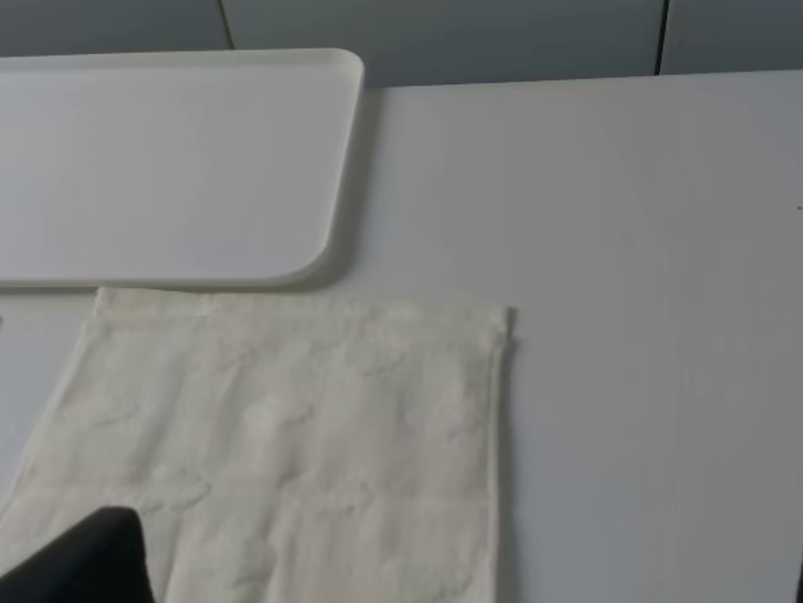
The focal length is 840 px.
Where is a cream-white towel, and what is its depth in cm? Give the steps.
Location: (292, 466)
Edges: (22, 460), (498, 481)
Span in pixels = √((498 − 22)² + (481 − 460)²) = 476 px
True span ≈ 24.2 cm
Depth = focal length × true span ÷ span in pixels = 840 × 24.2 ÷ 476 = 42.7 cm
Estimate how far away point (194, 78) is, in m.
0.657
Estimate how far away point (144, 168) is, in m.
0.588
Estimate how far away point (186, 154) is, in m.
0.597
